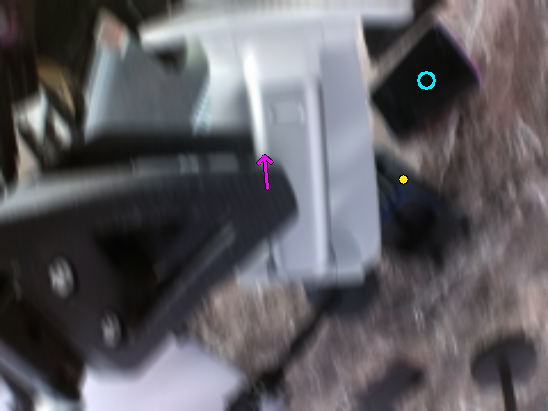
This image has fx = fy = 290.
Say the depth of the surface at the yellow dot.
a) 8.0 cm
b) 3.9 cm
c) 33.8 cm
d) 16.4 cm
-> c)
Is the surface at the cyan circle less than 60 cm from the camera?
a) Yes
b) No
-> a)
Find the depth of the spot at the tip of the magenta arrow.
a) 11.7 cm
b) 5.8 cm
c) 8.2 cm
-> c)
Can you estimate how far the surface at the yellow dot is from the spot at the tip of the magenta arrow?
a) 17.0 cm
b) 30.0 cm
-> b)
